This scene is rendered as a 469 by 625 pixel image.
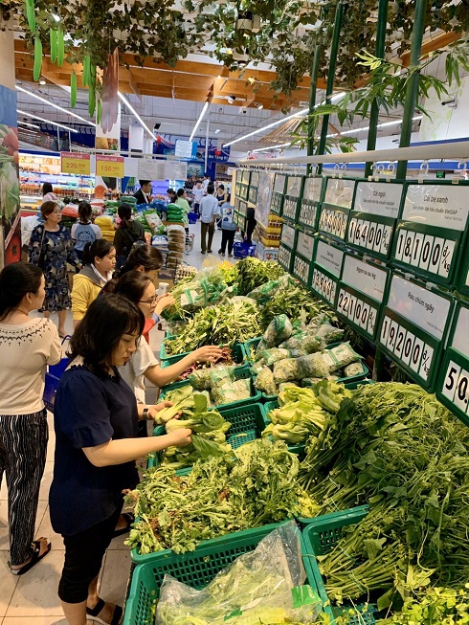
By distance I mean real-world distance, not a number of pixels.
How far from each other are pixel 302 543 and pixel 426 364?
0.88 meters

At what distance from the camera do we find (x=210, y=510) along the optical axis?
1.90 meters

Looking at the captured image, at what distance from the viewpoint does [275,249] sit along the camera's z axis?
7.07 meters

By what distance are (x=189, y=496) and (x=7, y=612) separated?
1.61 meters

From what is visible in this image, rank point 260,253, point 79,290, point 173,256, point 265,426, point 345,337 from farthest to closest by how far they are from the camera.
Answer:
point 173,256 → point 260,253 → point 79,290 → point 345,337 → point 265,426

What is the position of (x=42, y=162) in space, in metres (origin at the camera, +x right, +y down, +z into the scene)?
(-6.89, -5.40, 16.75)

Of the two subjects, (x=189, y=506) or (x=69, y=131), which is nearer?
(x=189, y=506)

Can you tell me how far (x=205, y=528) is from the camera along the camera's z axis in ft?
6.00

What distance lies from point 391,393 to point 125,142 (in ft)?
100

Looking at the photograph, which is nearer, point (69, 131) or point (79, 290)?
point (79, 290)

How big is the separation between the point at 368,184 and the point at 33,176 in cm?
1662

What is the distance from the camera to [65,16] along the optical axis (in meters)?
4.37

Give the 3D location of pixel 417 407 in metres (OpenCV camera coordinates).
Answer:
(0.89, 0.46, 2.26)

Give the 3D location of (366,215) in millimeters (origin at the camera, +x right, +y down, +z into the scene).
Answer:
(767, -563, 2717)

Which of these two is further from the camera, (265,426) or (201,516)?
(265,426)

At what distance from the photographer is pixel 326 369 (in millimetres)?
2945

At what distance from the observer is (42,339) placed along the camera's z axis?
2650 mm

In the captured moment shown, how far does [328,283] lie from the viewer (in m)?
3.28

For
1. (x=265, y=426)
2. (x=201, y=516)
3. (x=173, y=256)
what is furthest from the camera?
(x=173, y=256)

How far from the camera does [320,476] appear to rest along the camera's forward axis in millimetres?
2205

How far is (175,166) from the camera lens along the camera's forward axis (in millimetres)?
11859

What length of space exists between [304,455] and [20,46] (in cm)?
738

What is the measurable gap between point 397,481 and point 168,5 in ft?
13.9
